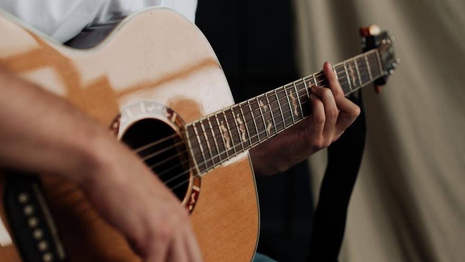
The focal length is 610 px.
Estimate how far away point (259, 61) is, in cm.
124.8
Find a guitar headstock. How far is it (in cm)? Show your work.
Pixel: (383, 48)
Opposite edges: (371, 25), (385, 83)
Span in pixels = √((385 − 371)² + (83 − 25)²) = 60 px
Real span ≈ 10.0 cm
Distance from the camera = focal length × real span / span in pixels = 610 × 10.0 / 60 = 101.7 cm
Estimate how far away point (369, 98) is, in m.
1.27
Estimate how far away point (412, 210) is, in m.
1.25
